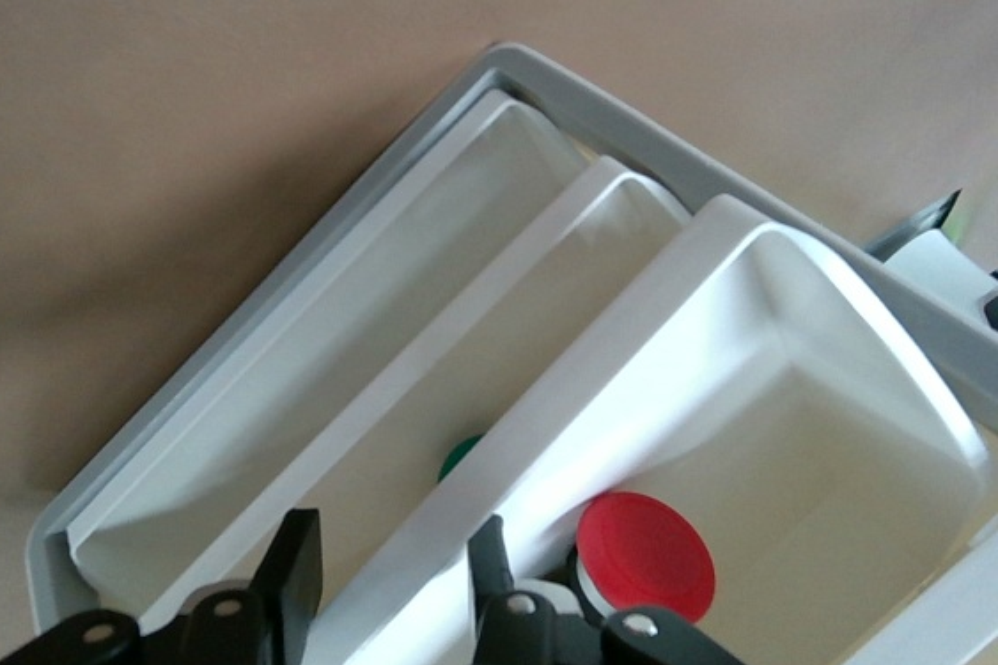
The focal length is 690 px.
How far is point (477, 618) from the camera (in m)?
0.12
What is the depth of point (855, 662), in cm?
14.2
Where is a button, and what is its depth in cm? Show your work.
Location: (644, 554)
Endpoints: (572, 548), (713, 563)
Span in pixels = sqrt((713 - 572)^2 + (563 - 548)^2) = 142 px
Physical span: about 3.8 cm
Depth = focal length * physical span / span in pixels = 690 * 3.8 / 142 = 18.5 cm
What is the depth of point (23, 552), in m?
0.30
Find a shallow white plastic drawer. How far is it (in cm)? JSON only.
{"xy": [786, 442], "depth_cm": 19.8}
